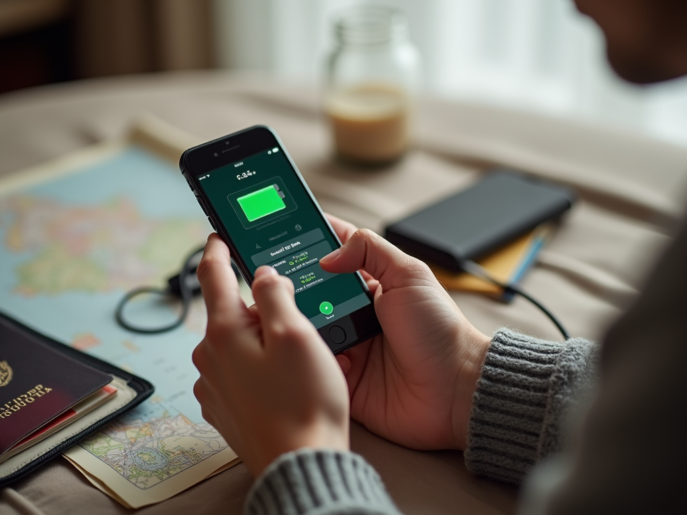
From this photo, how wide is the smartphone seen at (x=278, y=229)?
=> 2.3 inches.
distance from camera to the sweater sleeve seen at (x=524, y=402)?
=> 22.8 inches.
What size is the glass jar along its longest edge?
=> 5.0 inches.
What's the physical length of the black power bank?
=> 5.1 inches.
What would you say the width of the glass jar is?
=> 2.9 inches.
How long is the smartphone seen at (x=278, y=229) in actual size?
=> 5.8 inches.
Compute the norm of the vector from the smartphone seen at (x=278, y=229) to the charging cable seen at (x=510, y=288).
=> 6.5 inches.
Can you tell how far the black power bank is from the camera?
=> 29.9 inches.
